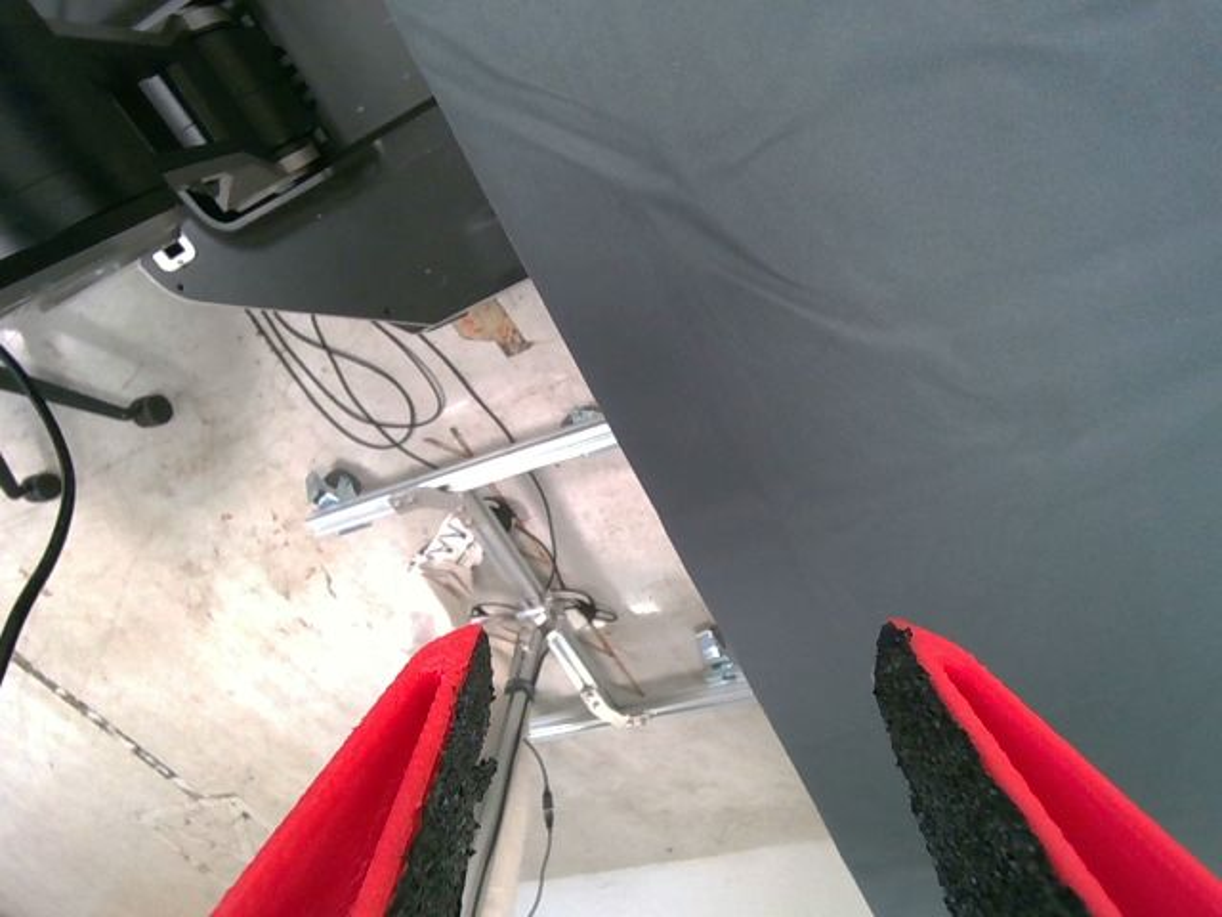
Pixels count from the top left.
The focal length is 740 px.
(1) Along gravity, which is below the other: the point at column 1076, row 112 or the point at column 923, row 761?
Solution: point at column 1076, row 112
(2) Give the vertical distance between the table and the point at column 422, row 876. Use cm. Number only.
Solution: 23
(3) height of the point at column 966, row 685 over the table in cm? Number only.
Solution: 20
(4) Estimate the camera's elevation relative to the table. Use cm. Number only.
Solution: 26
